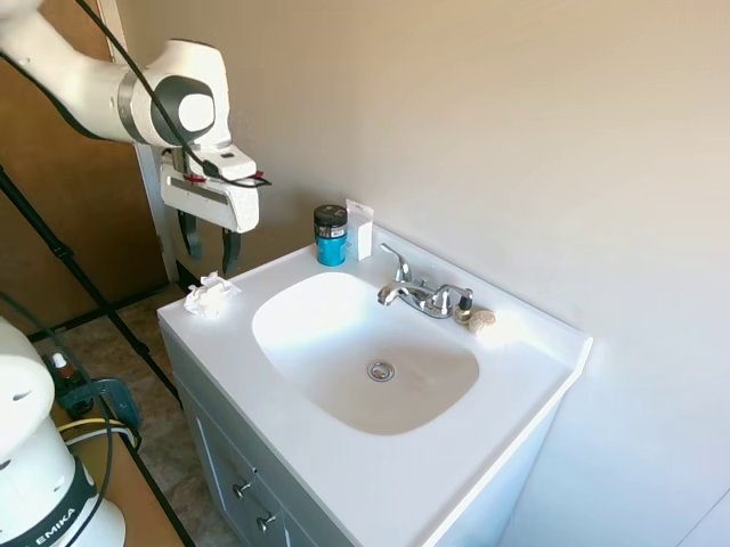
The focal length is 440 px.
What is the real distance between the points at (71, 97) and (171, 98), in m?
0.125
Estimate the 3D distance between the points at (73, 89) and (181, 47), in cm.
14.0
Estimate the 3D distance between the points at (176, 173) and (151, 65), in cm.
19.2
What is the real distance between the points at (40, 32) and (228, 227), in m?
0.314
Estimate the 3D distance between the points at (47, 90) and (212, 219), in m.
0.254
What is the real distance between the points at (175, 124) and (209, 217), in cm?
18.1
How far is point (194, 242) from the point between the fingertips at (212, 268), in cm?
5.5
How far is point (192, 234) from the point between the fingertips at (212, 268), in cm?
6.7
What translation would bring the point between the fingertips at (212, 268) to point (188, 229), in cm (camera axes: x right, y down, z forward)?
-3.5, -6.5, -1.7
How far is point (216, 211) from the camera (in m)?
0.680
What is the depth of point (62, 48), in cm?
50.6
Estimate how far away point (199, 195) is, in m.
0.691
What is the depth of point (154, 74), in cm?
52.6
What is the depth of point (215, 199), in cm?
67.3
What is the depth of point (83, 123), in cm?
56.0
